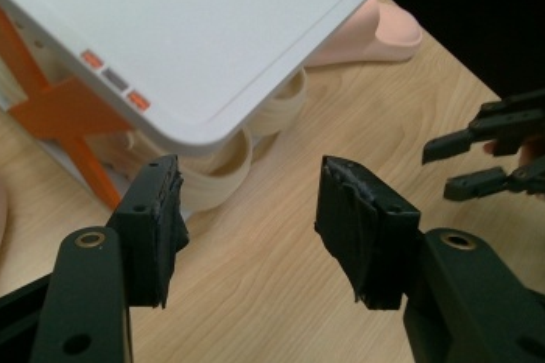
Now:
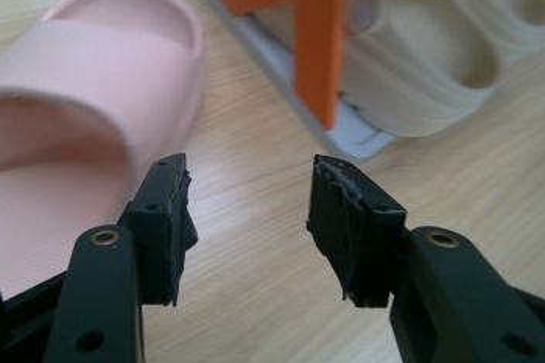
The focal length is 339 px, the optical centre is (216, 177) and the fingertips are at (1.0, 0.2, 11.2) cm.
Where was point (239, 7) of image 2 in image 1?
[40, 134]
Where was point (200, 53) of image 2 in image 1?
out of view
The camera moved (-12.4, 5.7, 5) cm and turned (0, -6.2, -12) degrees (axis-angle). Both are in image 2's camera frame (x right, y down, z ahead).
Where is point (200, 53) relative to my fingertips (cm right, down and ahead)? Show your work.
Same point in image 1: out of view, so can't triangulate
Estimated depth ≈ 19.6 cm
Right of the camera = (x - centre x) × depth / focal length = (200 - 216) × 19.6 / 339 = -0.9 cm
Down from the camera = (y - centre y) × depth / focal length = (53 - 177) × 19.6 / 339 = -7.2 cm
From the fingertips = (right, down, depth) - fingertips = (-0.9, -7.2, 19.6) - (1.0, 0.2, 11.2) = (-1.9, -7.4, 8.4) cm
Between the fingers? no
